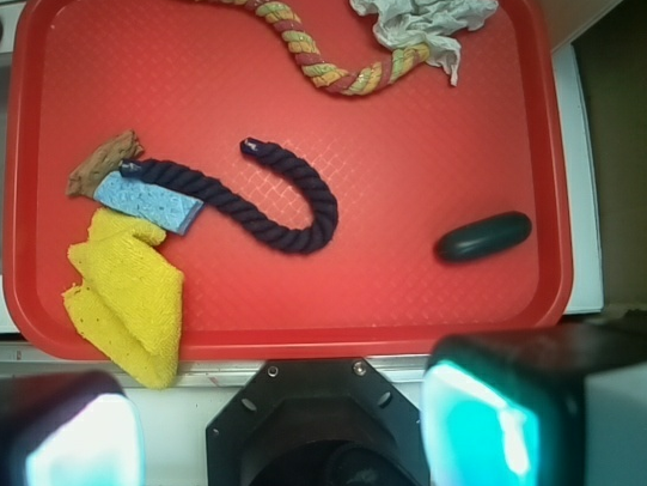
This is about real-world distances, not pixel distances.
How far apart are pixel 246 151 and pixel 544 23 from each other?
0.254 metres

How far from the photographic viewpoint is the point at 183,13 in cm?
29.4

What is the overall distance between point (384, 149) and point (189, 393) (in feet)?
0.751

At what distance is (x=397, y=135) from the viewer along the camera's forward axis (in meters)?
0.301

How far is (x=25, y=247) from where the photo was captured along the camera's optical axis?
26.2 cm

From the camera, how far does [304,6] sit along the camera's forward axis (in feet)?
0.990

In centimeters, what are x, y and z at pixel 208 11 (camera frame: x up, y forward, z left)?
(18.0, 29.6, 8.8)

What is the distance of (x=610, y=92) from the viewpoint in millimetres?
302

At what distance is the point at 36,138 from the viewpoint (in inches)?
10.79

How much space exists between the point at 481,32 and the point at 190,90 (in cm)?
23.1

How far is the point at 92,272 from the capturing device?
0.247m

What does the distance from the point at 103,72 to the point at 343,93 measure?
18.5 centimetres

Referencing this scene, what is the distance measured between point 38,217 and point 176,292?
12.9 cm

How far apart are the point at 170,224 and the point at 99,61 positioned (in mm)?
145

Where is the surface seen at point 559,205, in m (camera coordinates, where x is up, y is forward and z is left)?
(0.027, 0.293, -0.171)

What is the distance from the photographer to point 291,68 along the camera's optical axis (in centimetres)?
29.8

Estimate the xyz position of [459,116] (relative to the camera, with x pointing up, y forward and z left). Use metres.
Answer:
(0.096, 0.308, -0.104)

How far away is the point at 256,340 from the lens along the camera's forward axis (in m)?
0.270
